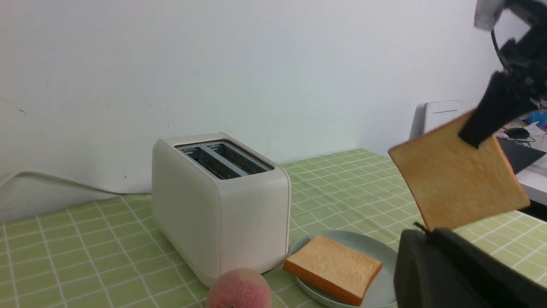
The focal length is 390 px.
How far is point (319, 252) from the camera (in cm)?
59.9
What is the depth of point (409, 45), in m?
1.24
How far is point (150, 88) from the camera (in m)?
0.79
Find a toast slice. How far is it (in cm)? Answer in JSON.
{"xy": [340, 270], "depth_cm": 56.0}
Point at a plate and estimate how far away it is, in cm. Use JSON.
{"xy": [357, 242], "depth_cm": 67.7}
